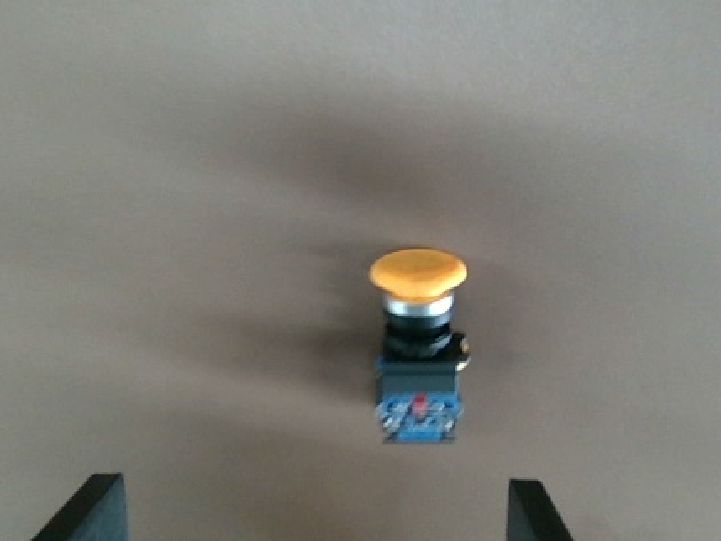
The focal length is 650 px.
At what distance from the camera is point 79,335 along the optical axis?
29.9 centimetres

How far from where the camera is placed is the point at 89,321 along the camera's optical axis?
0.297 metres

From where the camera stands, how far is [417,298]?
26.6 cm

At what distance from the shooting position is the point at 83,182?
275 mm

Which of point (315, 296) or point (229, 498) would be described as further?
point (229, 498)

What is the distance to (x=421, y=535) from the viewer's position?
33.0 cm

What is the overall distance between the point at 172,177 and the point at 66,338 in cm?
9.4

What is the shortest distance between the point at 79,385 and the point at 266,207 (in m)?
0.127

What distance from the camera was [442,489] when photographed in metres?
0.320

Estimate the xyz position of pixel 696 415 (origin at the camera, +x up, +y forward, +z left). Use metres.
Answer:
(-0.068, 0.301, -0.157)

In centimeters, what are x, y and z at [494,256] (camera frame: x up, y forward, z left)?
(0.6, 27.9, -5.8)

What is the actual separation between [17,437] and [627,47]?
0.327 metres

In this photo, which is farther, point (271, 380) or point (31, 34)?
point (271, 380)

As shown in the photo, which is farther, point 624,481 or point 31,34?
point 624,481

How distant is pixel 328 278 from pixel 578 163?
11.5 cm

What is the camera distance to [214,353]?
30.0 cm

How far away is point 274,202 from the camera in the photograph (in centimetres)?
27.5

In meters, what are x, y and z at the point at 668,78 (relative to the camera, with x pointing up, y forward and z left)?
(0.076, 0.252, -0.121)

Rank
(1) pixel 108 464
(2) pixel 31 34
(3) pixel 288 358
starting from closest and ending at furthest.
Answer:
(2) pixel 31 34 → (3) pixel 288 358 → (1) pixel 108 464

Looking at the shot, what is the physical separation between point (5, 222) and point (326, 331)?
0.485ft

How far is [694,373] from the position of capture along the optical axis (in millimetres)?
294

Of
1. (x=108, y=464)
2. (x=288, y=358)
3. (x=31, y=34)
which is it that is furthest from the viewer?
(x=108, y=464)

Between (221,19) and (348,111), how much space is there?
0.061 meters
